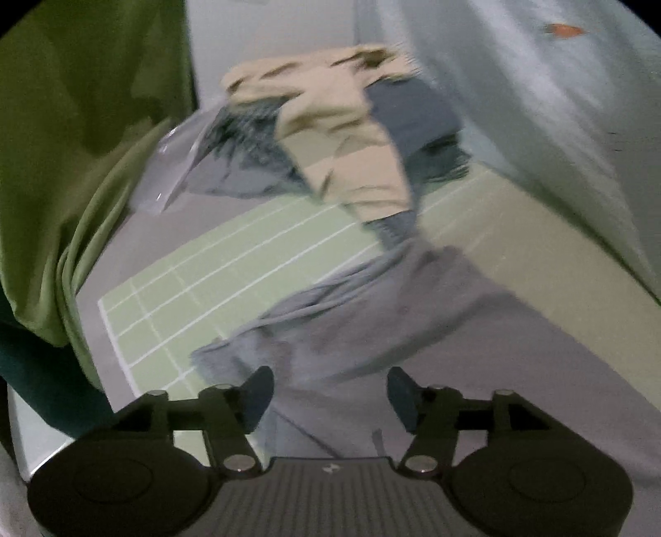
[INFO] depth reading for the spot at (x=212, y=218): 32.8 centimeters
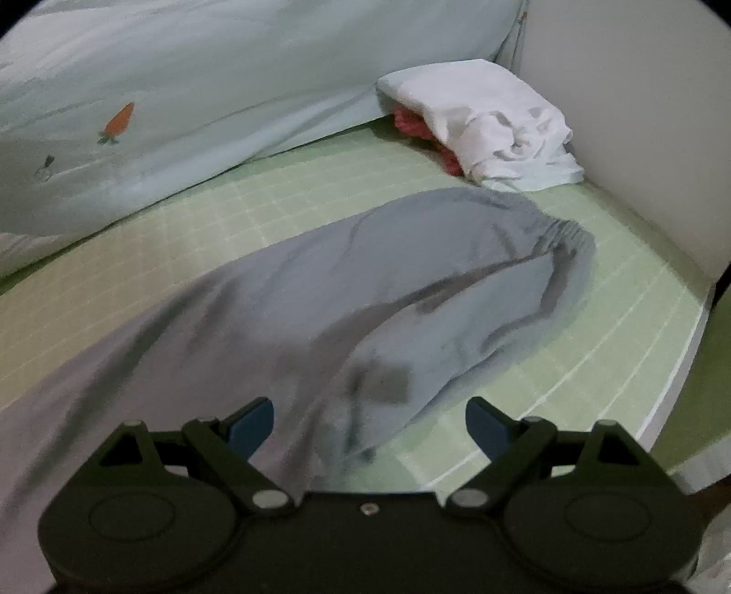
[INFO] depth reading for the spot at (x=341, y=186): 43.8 centimeters
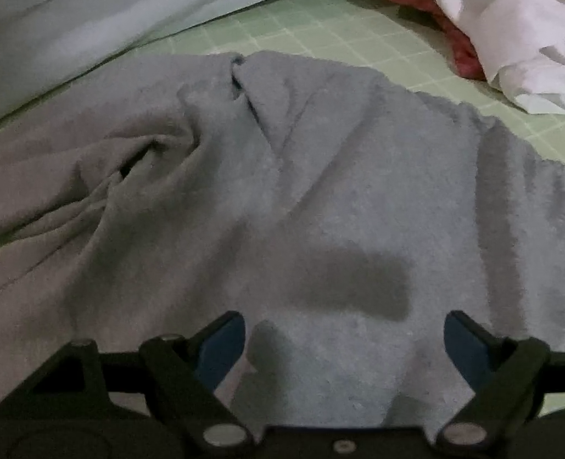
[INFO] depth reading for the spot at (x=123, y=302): 19.4 centimeters
